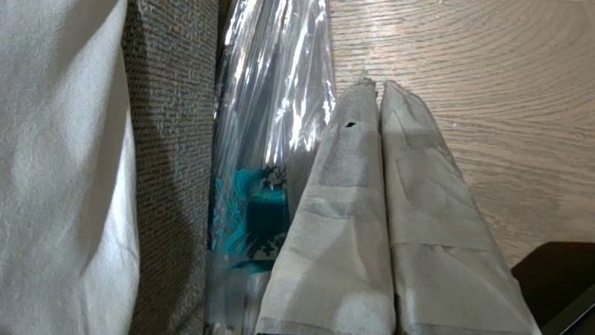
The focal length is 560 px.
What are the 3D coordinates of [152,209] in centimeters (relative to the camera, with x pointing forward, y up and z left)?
(34.3, -2.5, 8.7)

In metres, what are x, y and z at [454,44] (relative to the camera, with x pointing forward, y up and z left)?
(0.593, 0.135, -0.173)

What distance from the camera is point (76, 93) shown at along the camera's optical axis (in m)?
0.231

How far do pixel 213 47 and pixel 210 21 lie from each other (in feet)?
0.090

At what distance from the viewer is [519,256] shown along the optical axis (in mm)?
618

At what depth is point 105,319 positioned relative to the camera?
259 mm

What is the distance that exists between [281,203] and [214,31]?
0.166m

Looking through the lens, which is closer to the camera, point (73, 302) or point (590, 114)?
point (73, 302)

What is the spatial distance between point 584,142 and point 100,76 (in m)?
0.532

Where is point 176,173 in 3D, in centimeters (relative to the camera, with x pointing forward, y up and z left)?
(38.5, -0.3, 8.2)

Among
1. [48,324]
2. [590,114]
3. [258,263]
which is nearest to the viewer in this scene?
[48,324]

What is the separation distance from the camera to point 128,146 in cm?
28.0

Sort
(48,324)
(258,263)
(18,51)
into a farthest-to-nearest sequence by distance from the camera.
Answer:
(258,263) → (48,324) → (18,51)

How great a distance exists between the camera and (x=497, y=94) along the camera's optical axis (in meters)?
0.596

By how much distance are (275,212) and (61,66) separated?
0.318 meters

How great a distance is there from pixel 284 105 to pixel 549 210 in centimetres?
31.8

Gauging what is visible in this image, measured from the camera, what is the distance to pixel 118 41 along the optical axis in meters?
0.262

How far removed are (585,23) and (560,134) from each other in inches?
4.86

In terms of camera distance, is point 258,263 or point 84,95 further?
point 258,263

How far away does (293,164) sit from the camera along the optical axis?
0.540 meters

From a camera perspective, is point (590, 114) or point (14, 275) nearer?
point (14, 275)

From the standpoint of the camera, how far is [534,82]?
59.1cm

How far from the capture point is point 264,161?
53.7 centimetres
